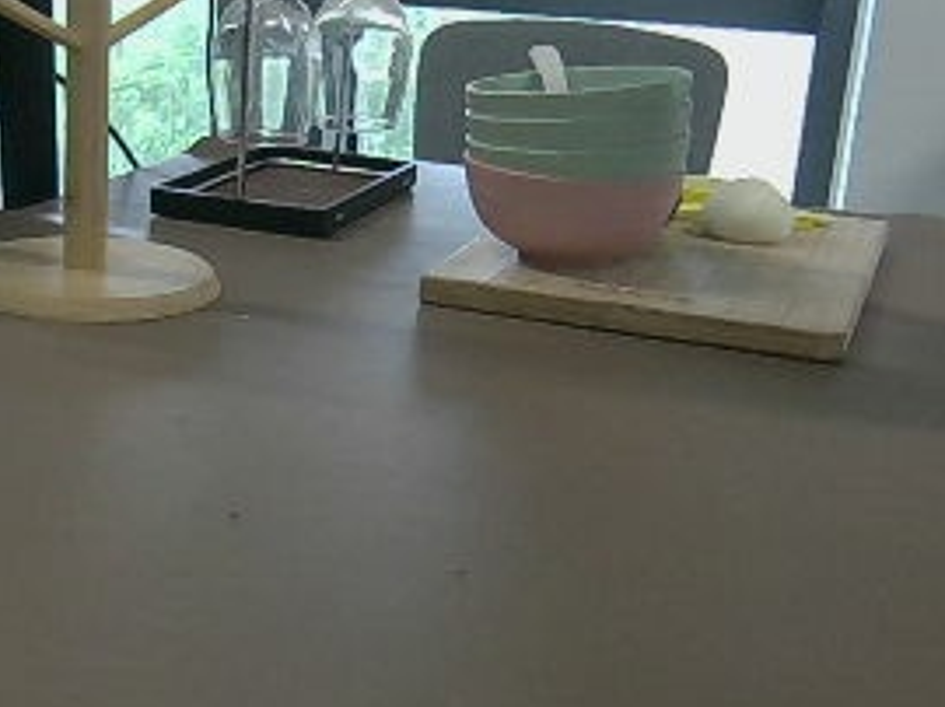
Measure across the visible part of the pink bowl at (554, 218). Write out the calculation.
Real span ≈ 11.0 cm
Edge pixels: (477, 210), (666, 223)
Span in the image = √((666 − 477)² + (223 − 210)²) = 189 px
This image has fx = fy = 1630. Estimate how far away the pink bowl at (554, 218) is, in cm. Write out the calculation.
Depth = focal length × real span / span in the image = 1630 × 11.0 / 189 = 94.9 cm
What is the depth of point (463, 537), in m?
0.610
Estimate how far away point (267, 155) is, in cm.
119.8
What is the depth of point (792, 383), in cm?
81.5
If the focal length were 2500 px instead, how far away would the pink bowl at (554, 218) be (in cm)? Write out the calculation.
Depth = focal length × real span / span in the image = 2500 × 11.0 / 189 = 145.5 cm
